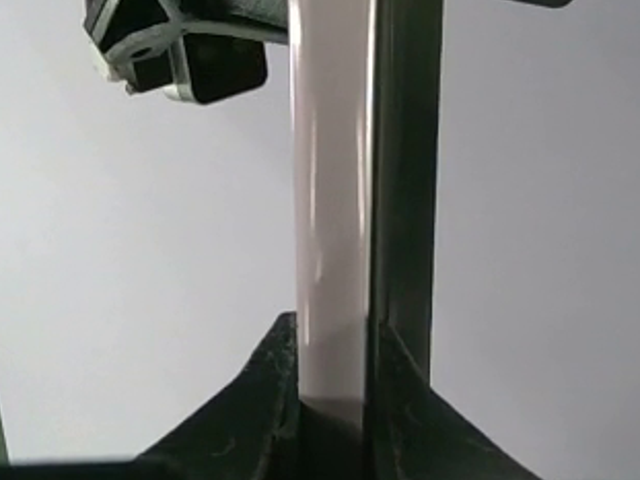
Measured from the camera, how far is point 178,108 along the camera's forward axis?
71.5 centimetres

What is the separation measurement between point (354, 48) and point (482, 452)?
0.04m

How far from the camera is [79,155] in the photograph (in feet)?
2.50

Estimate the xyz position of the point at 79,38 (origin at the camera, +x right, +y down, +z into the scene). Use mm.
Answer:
(-221, -186, 747)

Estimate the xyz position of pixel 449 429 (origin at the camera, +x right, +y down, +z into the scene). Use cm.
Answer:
(1.5, 2.2, 9.4)

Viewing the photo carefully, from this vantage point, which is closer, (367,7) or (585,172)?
(367,7)

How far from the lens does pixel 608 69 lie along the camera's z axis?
23.83 inches

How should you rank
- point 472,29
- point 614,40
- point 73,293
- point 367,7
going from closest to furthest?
point 367,7
point 614,40
point 472,29
point 73,293

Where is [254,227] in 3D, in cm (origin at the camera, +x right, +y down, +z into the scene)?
(-5.7, -1.1, 70.2)

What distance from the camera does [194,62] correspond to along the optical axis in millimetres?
330

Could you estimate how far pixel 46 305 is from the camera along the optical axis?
80.0 cm

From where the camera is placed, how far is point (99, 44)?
26.2 cm

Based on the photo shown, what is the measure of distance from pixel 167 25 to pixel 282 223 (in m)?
0.45

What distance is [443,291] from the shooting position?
0.67 meters

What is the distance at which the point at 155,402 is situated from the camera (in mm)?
764

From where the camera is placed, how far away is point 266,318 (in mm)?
707

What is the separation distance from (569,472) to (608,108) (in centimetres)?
58.3

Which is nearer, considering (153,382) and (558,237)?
(558,237)

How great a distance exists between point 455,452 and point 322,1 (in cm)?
4.9

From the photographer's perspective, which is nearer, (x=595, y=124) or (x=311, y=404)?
(x=311, y=404)

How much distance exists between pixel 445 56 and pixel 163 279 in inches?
12.64

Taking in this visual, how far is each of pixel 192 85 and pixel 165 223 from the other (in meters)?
0.42

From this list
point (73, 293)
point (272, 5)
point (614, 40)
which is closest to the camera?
point (272, 5)
